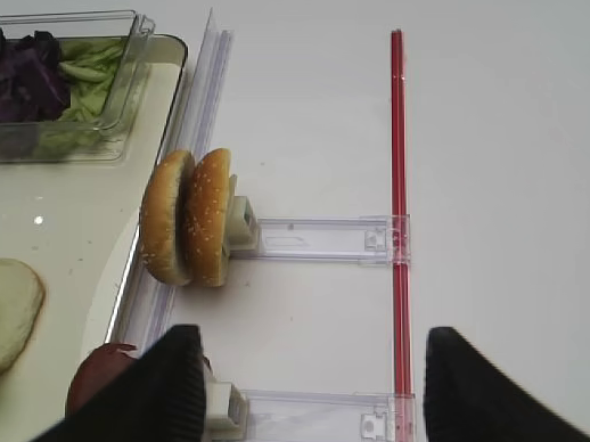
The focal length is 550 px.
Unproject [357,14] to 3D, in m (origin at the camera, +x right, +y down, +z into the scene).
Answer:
(0.060, -0.201, 0.539)

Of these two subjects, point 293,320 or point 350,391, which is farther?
point 293,320

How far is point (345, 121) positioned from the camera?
1.528ft

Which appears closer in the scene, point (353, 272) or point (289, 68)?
point (353, 272)

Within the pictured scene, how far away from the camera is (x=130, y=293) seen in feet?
1.28

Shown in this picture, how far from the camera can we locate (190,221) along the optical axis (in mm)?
346

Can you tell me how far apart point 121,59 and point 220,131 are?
0.10m

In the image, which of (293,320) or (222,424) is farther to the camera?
(293,320)

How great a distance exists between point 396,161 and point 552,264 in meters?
0.14

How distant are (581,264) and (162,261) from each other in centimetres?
27.5

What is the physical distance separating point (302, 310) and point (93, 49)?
31.4cm

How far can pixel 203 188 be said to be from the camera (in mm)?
345

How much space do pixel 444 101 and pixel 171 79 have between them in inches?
9.71

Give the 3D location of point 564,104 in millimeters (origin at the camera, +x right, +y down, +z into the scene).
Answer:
(220, -96, 449)

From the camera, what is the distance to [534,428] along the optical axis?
77mm

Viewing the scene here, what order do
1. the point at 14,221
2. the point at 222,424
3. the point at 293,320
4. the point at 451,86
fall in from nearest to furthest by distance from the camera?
1. the point at 222,424
2. the point at 293,320
3. the point at 14,221
4. the point at 451,86

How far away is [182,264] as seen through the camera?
0.35 meters

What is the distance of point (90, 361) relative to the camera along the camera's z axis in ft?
1.02

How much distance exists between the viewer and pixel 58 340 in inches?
15.14

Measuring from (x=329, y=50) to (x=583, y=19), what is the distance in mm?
233

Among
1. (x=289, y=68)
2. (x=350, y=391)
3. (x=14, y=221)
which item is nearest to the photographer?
(x=350, y=391)

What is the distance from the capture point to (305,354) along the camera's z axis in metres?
0.36

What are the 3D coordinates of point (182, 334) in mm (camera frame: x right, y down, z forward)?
(-22, 22, 111)
